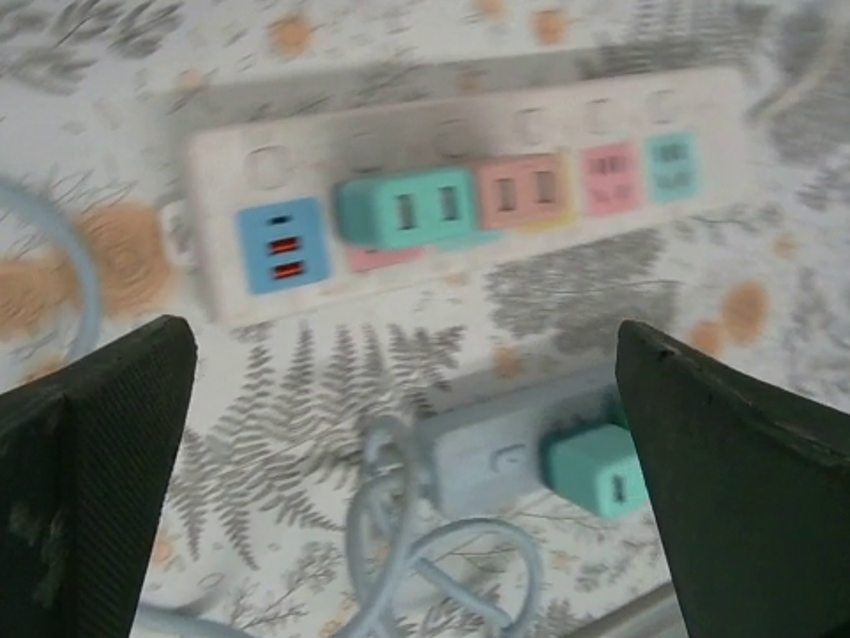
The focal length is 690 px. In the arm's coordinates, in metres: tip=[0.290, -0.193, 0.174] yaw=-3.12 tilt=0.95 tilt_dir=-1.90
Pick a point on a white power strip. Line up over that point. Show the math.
White power strip: pixel (647, 145)
Going straight down, the gripper lands at: (255, 294)
Error right in the image ≈ 0.200 m
Error up in the image ≈ 0.071 m
Image right, in the arm's axes = (cos(yaw), sin(yaw)) = (cos(-3.12), sin(-3.12)) = (-1.000, -0.022)
Image up, in the arm's axes = (-sin(yaw), cos(yaw)) = (0.022, -1.000)
Move = error right × image right + error up × image up = 0.200 × (-1.000, -0.022) + 0.071 × (0.022, -1.000) = (-0.198, -0.075) m
Goal = tip + move = (0.290, -0.193) + (-0.198, -0.075) = (0.092, -0.268) m
Distance to move = √((-0.198)² + (-0.075)²) = 0.212 m
Lined up before moving (within 0.02 m)? 0.212 ≥ 0.02, so no
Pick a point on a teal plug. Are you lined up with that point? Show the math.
Teal plug: pixel (592, 472)
Going straight down, the gripper lands at: (255, 294)
Error right in the image ≈ 0.137 m
Error up in the image ≈ -0.079 m
Image right, in the arm's axes = (cos(yaw), sin(yaw)) = (cos(-3.12), sin(-3.12)) = (-1.000, -0.022)
Image up, in the arm's axes = (-sin(yaw), cos(yaw)) = (0.022, -1.000)
Move = error right × image right + error up × image up = 0.137 × (-1.000, -0.022) + (-0.079) × (0.022, -1.000) = (-0.139, 0.076) m
Goal = tip + move = (0.290, -0.193) + (-0.139, 0.076) = (0.151, -0.117) m
Distance to move = √((-0.139)² + 0.076²) = 0.158 m
Lined up (within 0.02 m)? 0.158 ≥ 0.02, so no
